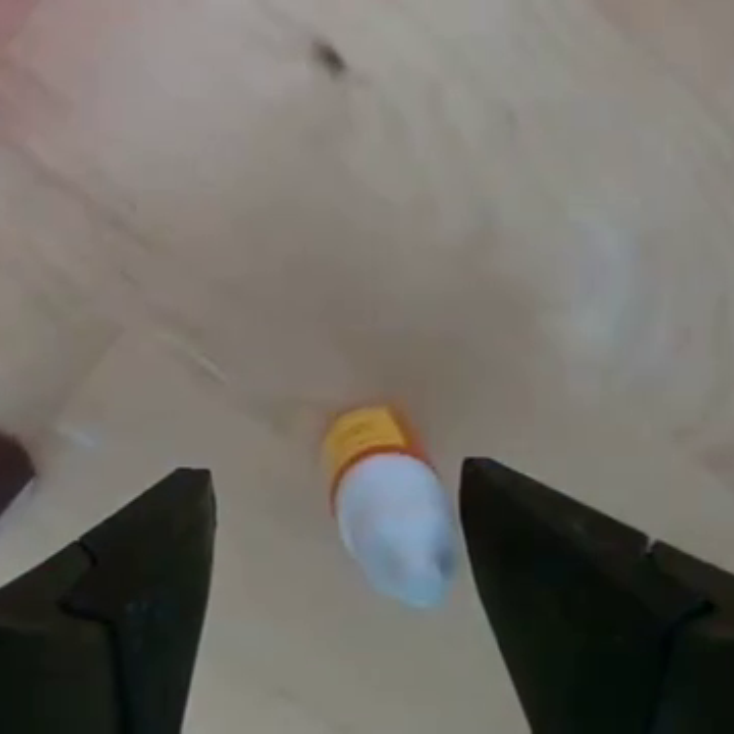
Query: Do you know how far the fingertips are from the orange dropper bottle located at (386,508)? Answer in centimetres. Format: JSON
Result: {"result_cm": 1.1}
